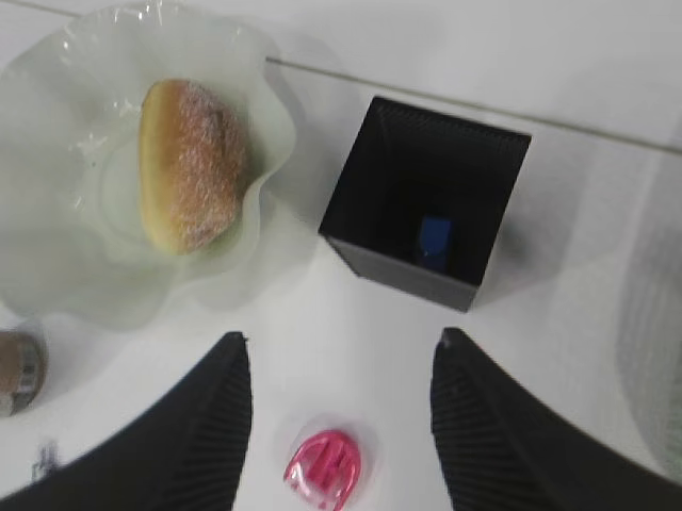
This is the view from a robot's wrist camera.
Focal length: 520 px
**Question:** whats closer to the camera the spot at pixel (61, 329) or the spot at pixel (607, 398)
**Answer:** spot at pixel (607, 398)

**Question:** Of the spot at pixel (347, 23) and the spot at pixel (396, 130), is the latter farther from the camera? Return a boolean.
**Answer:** false

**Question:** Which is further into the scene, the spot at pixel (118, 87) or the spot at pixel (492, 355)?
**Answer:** spot at pixel (118, 87)

